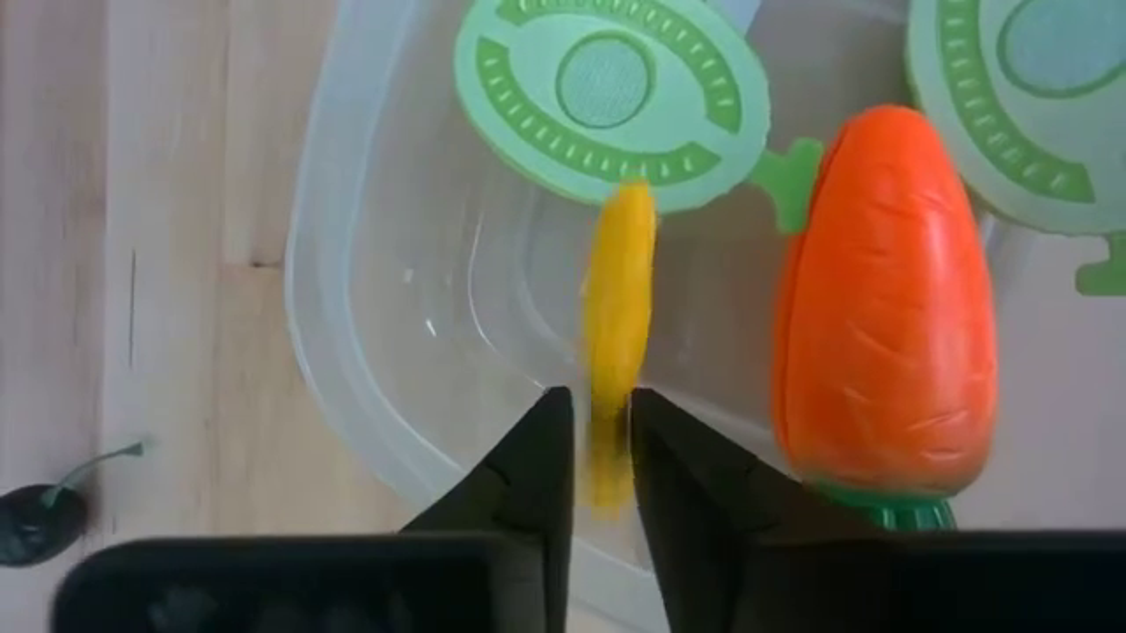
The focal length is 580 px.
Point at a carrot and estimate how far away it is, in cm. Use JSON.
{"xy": [885, 340], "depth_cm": 9.9}
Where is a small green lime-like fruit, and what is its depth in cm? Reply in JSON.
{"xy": [611, 87], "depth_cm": 11.9}
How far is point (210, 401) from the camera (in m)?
0.189
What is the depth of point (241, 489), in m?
0.187
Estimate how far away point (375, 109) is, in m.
0.168
